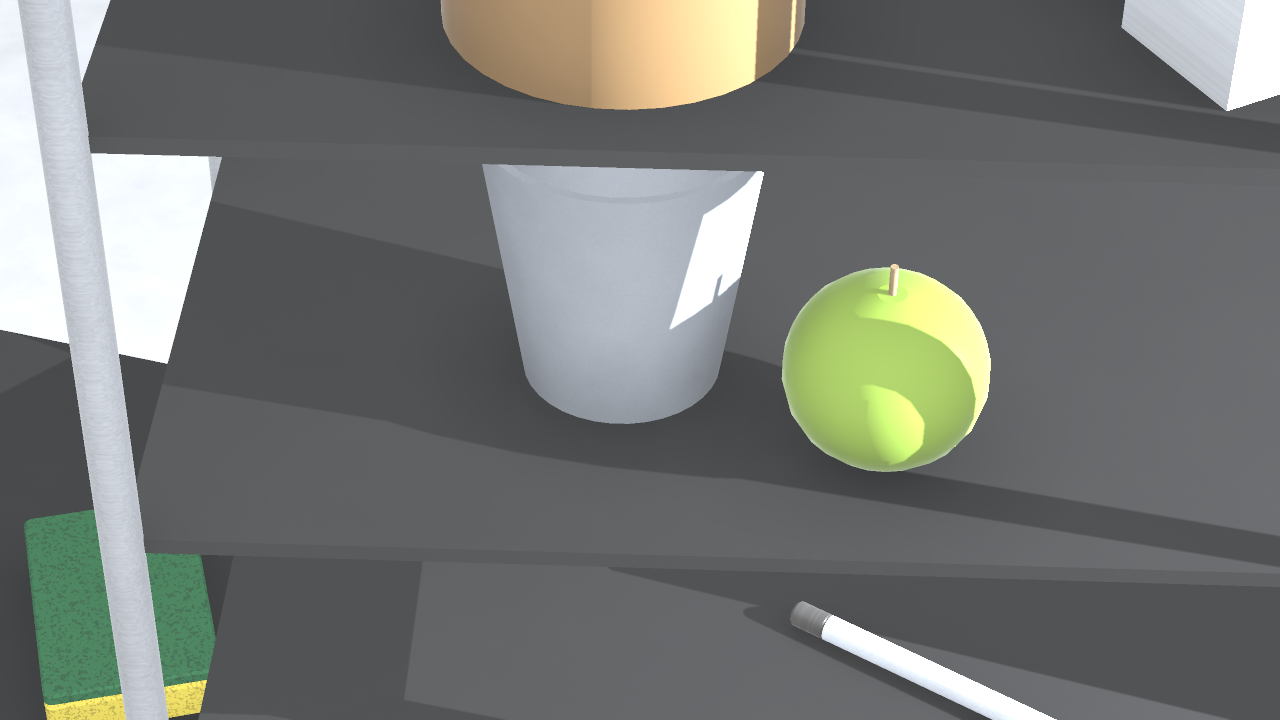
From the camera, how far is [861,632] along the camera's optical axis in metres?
0.995

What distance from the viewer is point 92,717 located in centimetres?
116.5

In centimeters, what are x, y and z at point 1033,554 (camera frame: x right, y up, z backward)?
(11.8, -5.8, -82.8)

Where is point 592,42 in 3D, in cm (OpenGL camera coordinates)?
(-1.3, 8.5, -73.7)

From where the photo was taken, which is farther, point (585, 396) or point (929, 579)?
point (929, 579)

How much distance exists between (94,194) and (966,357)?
26.2 cm

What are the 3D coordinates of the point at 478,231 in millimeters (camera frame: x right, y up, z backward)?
(-56, 44, -952)

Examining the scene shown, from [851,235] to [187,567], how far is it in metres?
0.401

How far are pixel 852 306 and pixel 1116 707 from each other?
0.762 feet

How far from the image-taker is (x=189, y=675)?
1164 mm

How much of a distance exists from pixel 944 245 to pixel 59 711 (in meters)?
0.448

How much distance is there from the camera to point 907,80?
2.503 feet

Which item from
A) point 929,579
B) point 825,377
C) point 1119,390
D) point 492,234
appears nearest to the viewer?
point 825,377

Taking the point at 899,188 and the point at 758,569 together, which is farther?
the point at 899,188

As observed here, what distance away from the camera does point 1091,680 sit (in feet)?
3.250

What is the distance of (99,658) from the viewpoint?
1170mm

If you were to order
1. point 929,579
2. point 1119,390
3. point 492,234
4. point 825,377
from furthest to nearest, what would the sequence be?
point 929,579 → point 492,234 → point 1119,390 → point 825,377

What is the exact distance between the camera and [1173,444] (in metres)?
0.868

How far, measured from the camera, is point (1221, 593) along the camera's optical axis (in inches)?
40.42

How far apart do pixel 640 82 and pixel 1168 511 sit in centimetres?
22.5

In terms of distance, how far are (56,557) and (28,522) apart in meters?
0.028

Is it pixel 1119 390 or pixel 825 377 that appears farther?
pixel 1119 390

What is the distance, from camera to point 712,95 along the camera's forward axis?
75.4 centimetres
